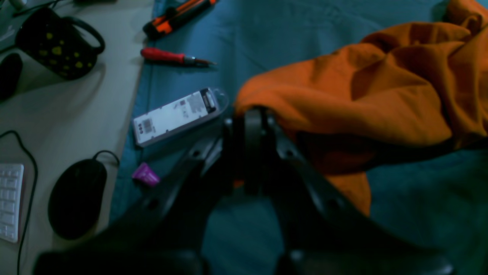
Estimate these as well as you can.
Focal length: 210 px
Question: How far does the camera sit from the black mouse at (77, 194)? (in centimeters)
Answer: 26.6 centimeters.

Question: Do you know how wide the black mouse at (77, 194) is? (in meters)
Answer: 0.065 meters.

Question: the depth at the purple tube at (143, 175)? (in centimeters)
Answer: 28.4 centimeters.

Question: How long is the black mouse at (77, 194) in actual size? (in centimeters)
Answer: 10.3 centimeters.

